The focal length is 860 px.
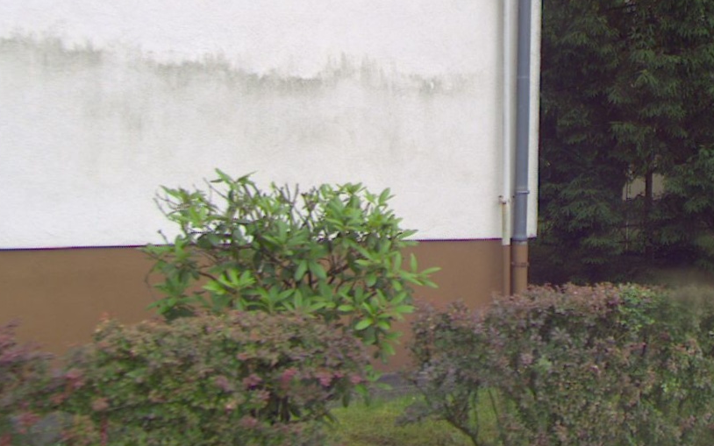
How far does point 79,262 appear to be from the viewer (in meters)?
5.39

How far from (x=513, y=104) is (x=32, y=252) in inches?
134

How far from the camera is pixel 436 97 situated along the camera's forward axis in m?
6.27

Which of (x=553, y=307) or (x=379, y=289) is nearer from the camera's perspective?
(x=379, y=289)

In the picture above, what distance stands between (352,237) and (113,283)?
87.9 inches

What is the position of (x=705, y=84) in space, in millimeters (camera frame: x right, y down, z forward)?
(3830, -1458, 9045)

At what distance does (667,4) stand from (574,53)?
1206 millimetres

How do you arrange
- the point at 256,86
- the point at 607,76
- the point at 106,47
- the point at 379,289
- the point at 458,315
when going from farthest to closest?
the point at 607,76, the point at 458,315, the point at 256,86, the point at 106,47, the point at 379,289

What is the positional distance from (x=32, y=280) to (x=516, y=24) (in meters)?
3.68

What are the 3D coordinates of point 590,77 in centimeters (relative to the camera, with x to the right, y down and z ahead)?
(307, -183, 1099)

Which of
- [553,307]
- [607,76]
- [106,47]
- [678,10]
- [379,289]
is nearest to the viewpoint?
[379,289]

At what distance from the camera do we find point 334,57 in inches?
235

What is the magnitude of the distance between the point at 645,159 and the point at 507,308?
4.36 m

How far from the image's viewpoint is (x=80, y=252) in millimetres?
5374

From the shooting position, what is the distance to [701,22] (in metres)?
9.54

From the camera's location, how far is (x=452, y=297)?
6.40m

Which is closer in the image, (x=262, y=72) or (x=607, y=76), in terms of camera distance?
(x=262, y=72)

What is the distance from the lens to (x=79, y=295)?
542 centimetres

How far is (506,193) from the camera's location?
21.3ft

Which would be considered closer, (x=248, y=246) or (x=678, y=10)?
(x=248, y=246)

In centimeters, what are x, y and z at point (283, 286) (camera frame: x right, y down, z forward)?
(-29, 25, 364)

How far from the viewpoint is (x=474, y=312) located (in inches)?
253

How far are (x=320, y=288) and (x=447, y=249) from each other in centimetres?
281
